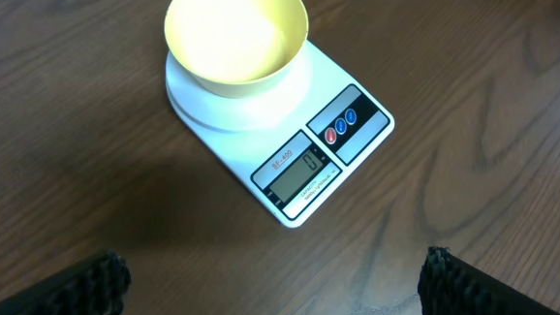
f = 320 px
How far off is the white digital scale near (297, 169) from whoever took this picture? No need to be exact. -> 29 cm.
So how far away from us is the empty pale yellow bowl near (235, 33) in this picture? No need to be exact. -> 30 cm.
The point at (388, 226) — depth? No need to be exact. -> 29 cm.
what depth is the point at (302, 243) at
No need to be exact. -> 28 cm.
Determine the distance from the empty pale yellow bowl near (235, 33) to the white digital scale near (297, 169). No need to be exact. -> 14 cm.
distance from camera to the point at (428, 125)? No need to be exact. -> 33 cm.
